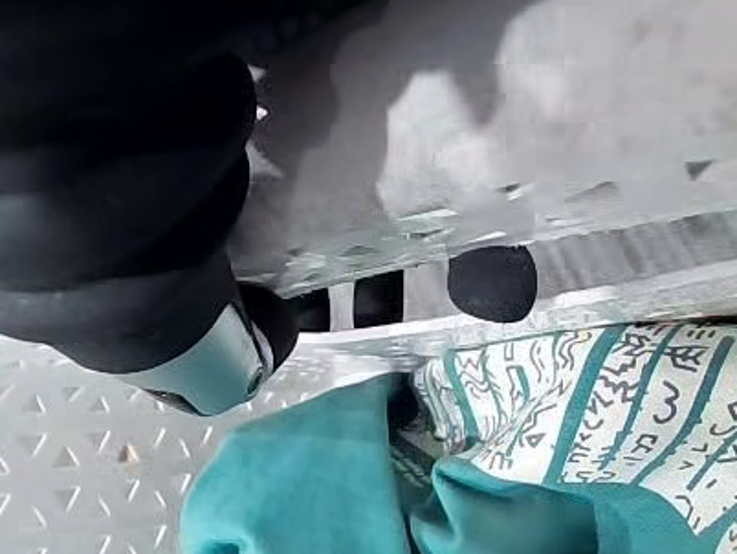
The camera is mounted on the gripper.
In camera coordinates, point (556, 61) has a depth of 6 cm.
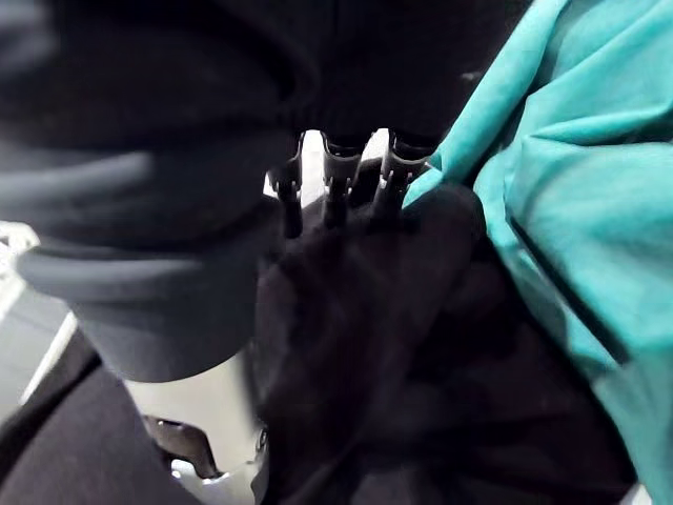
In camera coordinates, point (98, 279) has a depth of 5 cm.
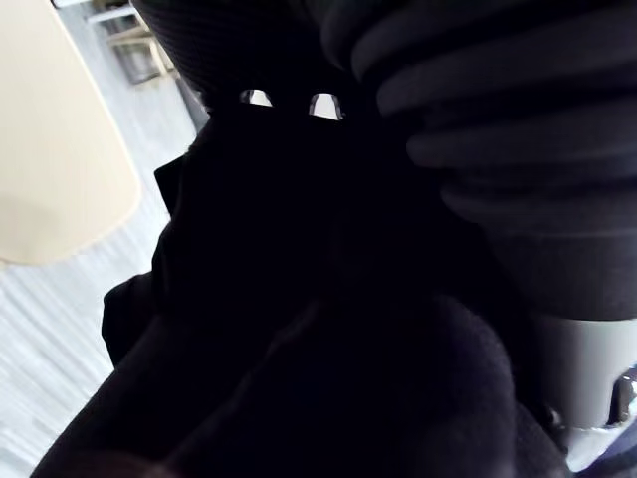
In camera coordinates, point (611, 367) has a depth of 7 cm.
